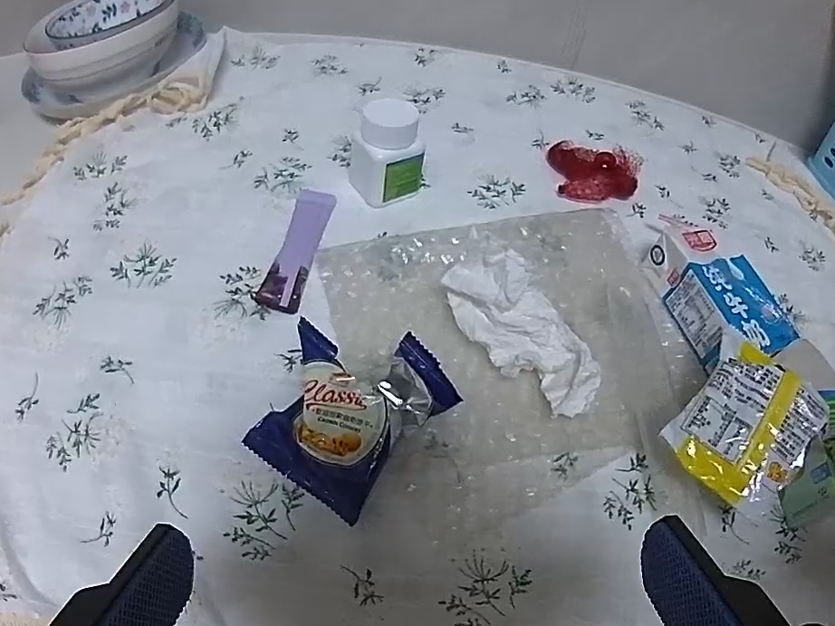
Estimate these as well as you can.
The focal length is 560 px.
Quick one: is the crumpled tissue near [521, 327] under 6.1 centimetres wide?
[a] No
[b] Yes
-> b
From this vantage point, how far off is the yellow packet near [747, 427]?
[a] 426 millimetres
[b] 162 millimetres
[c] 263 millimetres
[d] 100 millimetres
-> c
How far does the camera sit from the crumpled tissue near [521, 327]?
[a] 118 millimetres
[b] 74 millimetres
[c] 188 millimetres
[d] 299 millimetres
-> d
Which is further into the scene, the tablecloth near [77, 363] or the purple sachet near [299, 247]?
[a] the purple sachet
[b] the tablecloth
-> a
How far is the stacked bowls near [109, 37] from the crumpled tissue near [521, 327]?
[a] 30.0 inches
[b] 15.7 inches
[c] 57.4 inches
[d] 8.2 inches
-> b
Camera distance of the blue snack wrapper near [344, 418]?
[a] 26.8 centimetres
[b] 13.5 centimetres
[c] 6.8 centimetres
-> a
